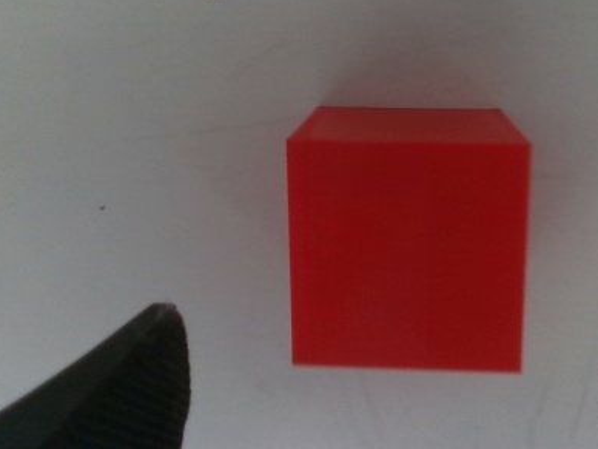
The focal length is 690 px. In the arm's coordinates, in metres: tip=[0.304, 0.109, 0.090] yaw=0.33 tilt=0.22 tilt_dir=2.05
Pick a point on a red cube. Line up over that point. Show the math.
Red cube: pixel (407, 236)
Going straight down, the gripper lands at: (394, 327)
Gap right in the picture ≈ 0.002 m
Gap up in the picture ≈ 0.018 m
Picture right, in the arm's axes = (cos(yaw), sin(yaw)) = (cos(0.33), sin(0.33)) = (0.946, 0.324)
Picture up, in the arm's axes = (-sin(yaw), cos(yaw)) = (-0.324, 0.946)
Move = gap right × picture right + gap up × picture up = 0.002 × (0.946, 0.324) + 0.018 × (-0.324, 0.946) = (-0.004, 0.018) m
Goal = tip + move = (0.304, 0.109) + (-0.004, 0.018) = (0.300, 0.127) m
Distance to move = √((-0.004)² + 0.018²) = 0.018 m
Lined up before moving (within 0.02 m)? 0.018 < 0.02, so yes
